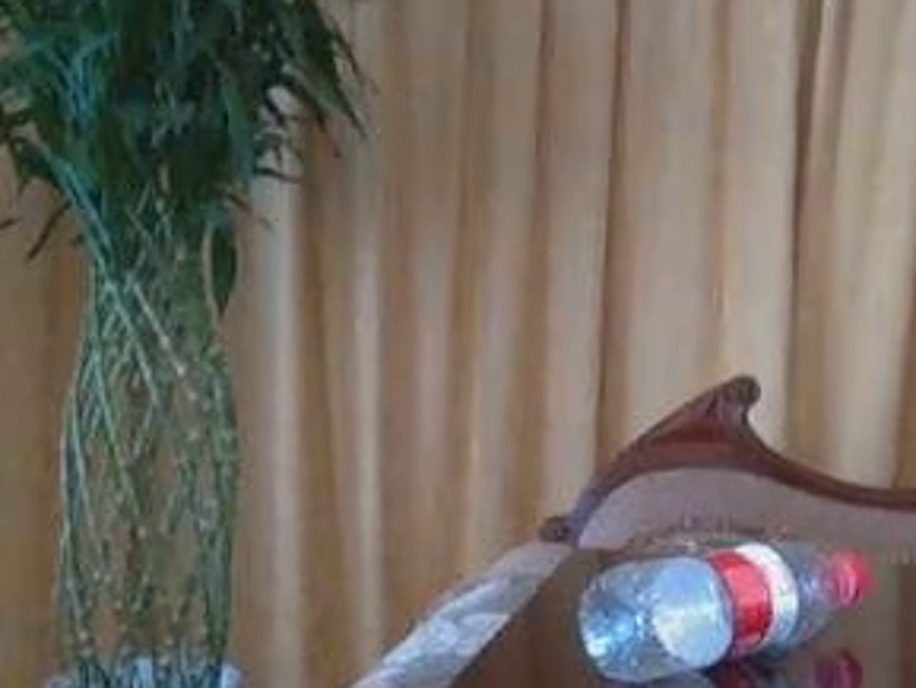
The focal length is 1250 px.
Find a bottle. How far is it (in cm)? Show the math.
Location: (660, 619)
Endpoints: (714, 552), (735, 657)
Apparent size = √((735 − 714)² + (657 − 552)²) = 107 px
Physical size ≈ 5.9 cm
Distance = focal length × physical size ÷ apparent size = 1250 × 5.9 ÷ 107 = 68.9 cm
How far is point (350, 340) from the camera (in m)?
2.760
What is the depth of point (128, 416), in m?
2.155
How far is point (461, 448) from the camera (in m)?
2.788
